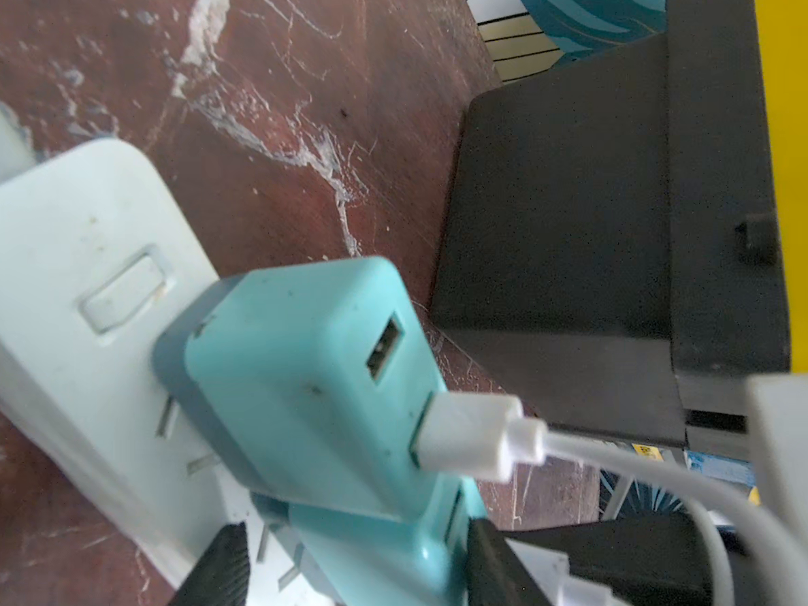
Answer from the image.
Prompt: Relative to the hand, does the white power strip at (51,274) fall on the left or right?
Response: left

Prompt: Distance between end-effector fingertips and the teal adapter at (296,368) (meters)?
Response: 0.05

